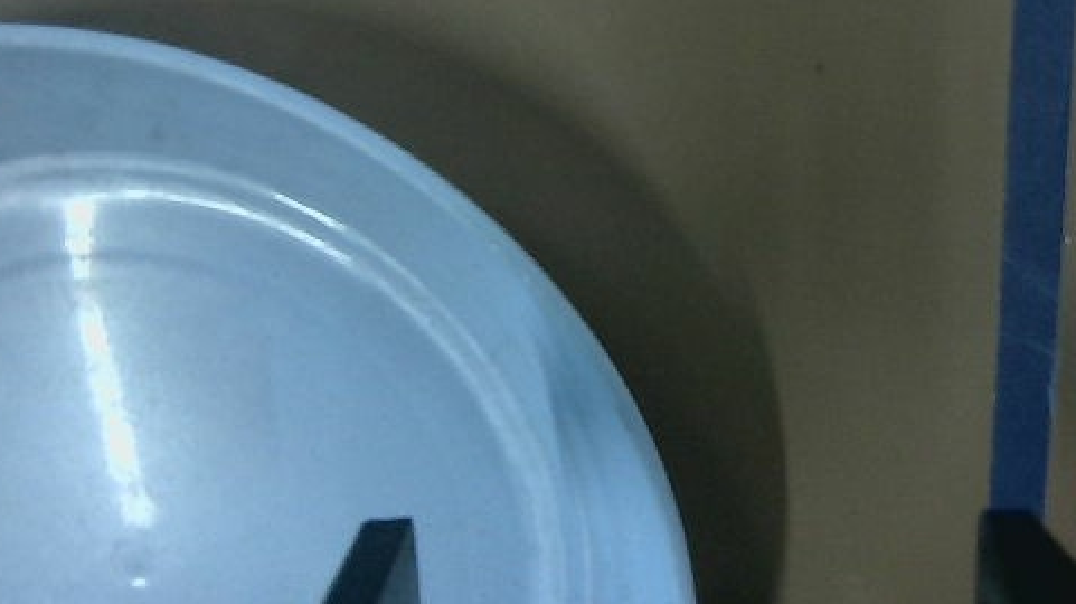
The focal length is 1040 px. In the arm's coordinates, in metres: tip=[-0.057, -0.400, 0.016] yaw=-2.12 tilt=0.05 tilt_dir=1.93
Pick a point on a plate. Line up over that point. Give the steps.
Plate: at (231, 419)
Going straight down, the gripper lands at: (691, 534)
Error right in the picture ~ -0.079 m
Error up in the picture ~ 0.015 m
Picture right, in the arm's axes = (cos(yaw), sin(yaw)) = (cos(-2.12), sin(-2.12)) = (-0.522, -0.853)
Picture up, in the arm's axes = (-sin(yaw), cos(yaw)) = (0.853, -0.522)
Move = error right * picture right + error up * picture up = -0.079 * (-0.522, -0.853) + 0.015 * (0.853, -0.522) = (0.054, 0.060) m
New position = tip + move = (-0.057, -0.400) + (0.054, 0.060) = (-0.003, -0.340) m
Distance to move = sqrt(0.054**2 + 0.060**2) = 0.081 m
Lined up to begin with (within 0.02 m)? 0.081 >= 0.02, so no
